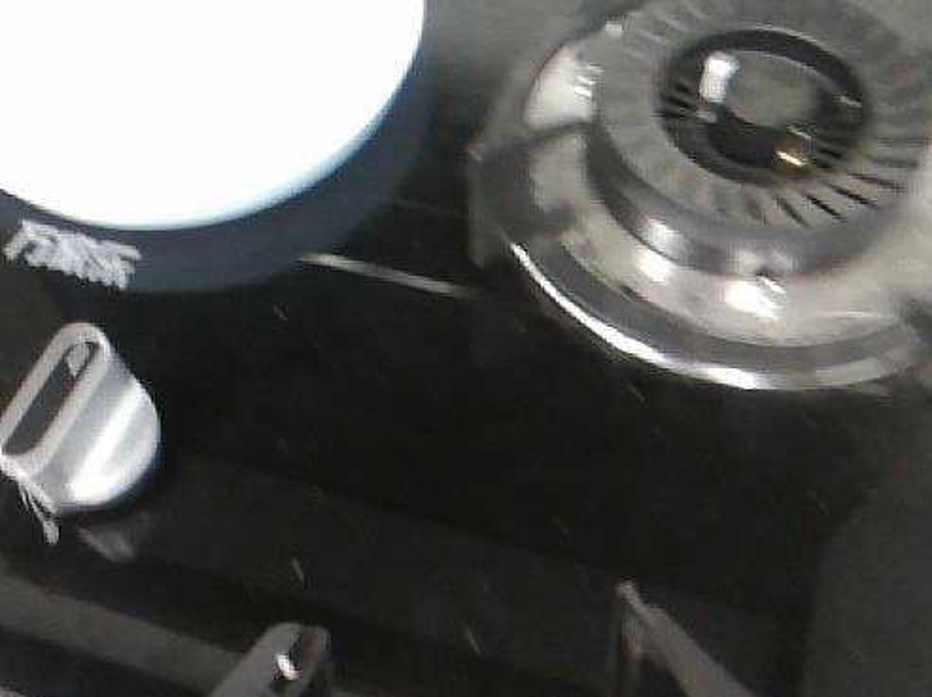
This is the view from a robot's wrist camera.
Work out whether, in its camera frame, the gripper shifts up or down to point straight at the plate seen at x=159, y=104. up
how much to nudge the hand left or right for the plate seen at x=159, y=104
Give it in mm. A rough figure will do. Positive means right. -112
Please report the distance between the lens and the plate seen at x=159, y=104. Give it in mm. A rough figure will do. 347
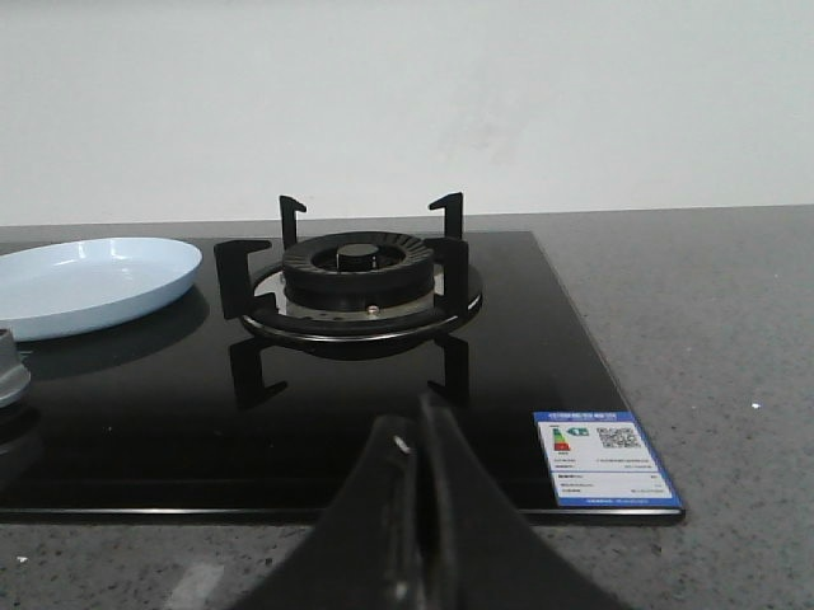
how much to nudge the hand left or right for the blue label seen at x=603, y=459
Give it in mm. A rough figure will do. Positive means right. +80
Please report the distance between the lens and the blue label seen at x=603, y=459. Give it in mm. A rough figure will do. 264
